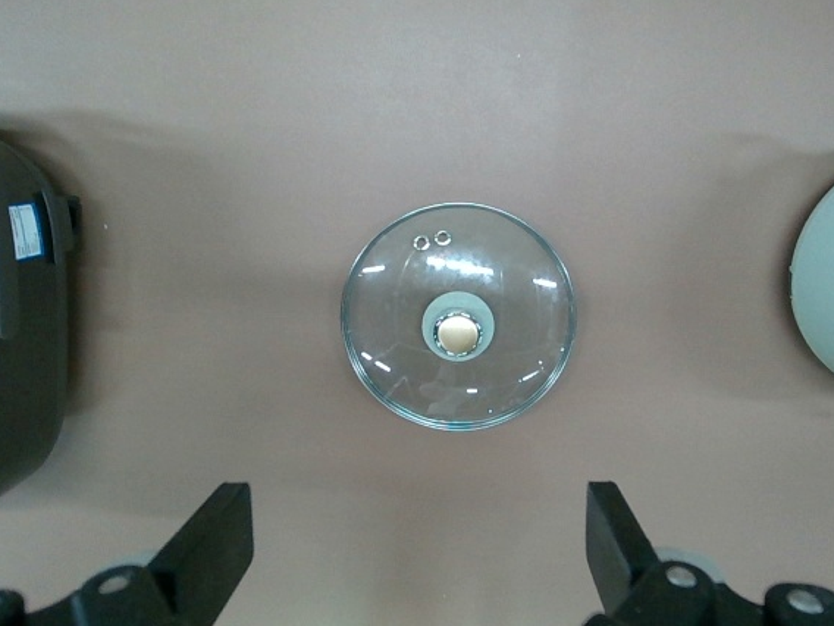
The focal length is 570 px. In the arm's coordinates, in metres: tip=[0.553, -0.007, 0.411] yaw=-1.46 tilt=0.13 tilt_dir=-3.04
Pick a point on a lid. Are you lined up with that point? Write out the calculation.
Lid: pixel (457, 318)
Where the gripper would land: (446, 251)
Error right in the picture ≈ 0.010 m
Error up in the picture ≈ -0.047 m
Picture right, in the arm's axes = (cos(yaw), sin(yaw)) = (cos(-1.46), sin(-1.46)) = (0.111, -0.994)
Picture up, in the arm's axes = (-sin(yaw), cos(yaw)) = (0.994, 0.111)
Move = error right × picture right + error up × picture up = 0.010 × (0.111, -0.994) + (-0.047) × (0.994, 0.111) = (-0.046, -0.015) m
Goal = tip + move = (0.553, -0.007) + (-0.046, -0.015) = (0.507, -0.022) m
Length of the move = √((-0.046)² + (-0.015)²) = 0.048 m
Lined up (within 0.02 m)? 0.048 ≥ 0.02, so no
